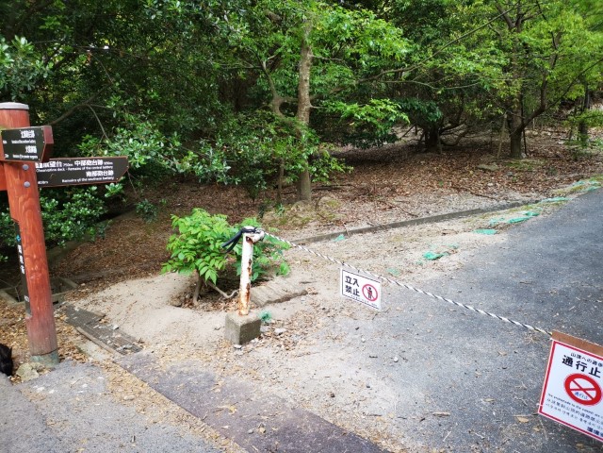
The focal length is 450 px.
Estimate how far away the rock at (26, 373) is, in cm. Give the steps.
Opposite edges: (18, 376), (35, 368)
Actual size ≈ 17.9 cm
Size in the image = sqrt((35 - 18)^2 + (376 - 368)^2) = 19 px
Distance from the camera = focal length * actual size / size in the image = 450 * 17.9 / 19 = 423.9 cm
